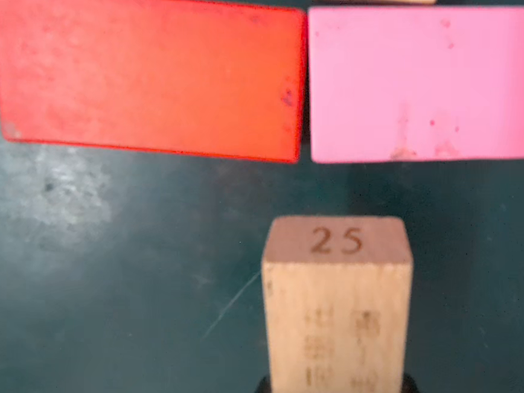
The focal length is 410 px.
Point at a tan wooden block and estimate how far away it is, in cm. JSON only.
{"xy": [337, 262], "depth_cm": 6.8}
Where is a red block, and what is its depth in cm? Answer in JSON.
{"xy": [116, 69], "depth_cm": 8.2}
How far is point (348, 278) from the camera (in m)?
0.07
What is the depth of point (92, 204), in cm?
10.3
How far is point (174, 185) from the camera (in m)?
0.10
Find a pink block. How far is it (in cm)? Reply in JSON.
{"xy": [434, 84], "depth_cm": 8.6}
